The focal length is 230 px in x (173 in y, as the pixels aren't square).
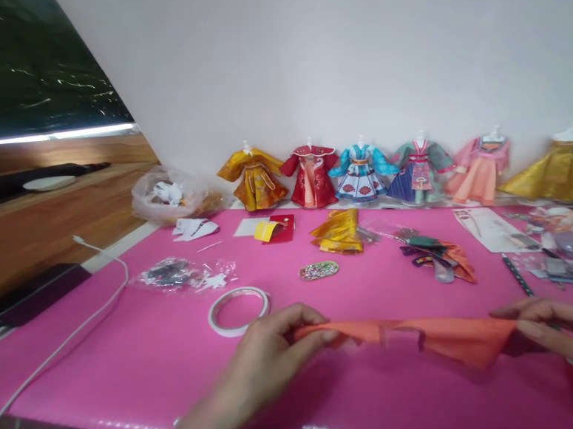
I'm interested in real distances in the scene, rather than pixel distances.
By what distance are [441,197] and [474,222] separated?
0.384ft

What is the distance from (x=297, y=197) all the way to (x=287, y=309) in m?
0.505

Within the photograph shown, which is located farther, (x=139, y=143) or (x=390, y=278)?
(x=139, y=143)

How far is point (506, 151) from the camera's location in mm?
465

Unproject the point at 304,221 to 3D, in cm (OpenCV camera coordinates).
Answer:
(5.2, 2.4, 63.1)

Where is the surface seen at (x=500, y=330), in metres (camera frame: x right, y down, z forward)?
(0.193, 0.139, 0.195)

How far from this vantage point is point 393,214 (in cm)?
60.2

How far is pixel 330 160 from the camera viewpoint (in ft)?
2.017

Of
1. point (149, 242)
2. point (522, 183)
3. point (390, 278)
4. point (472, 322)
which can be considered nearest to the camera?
point (472, 322)

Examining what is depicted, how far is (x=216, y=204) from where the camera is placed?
747 mm

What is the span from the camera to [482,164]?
501 mm

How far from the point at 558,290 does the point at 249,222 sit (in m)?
0.655

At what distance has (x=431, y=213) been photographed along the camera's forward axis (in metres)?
0.582

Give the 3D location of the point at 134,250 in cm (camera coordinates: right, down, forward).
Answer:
(-36.5, 11.2, 63.1)

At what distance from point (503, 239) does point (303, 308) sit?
1.602 feet

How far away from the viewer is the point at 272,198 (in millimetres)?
695

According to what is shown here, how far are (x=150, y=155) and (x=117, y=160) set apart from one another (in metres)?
0.114

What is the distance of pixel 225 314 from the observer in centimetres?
40.2

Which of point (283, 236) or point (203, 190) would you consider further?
point (203, 190)

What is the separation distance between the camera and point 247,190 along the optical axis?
679 millimetres

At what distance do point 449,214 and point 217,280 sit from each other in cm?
58.5

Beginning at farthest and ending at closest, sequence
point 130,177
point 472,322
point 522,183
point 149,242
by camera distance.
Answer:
point 130,177
point 149,242
point 522,183
point 472,322

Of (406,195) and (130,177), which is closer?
(406,195)
